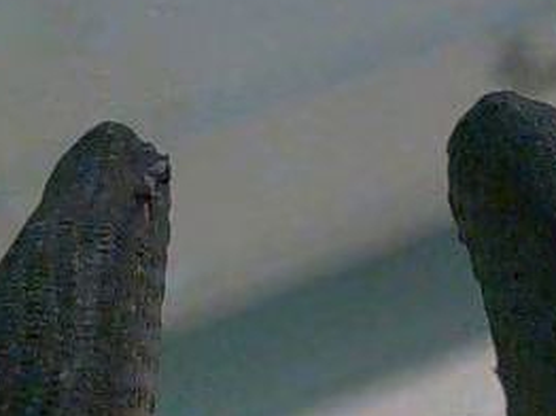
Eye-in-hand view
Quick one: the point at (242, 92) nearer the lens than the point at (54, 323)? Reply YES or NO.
NO.
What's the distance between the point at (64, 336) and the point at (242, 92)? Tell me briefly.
Estimated: 0.352m.
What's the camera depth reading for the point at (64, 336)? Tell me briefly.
0.067m or so.
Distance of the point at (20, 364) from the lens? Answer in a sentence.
The depth is 0.065m.
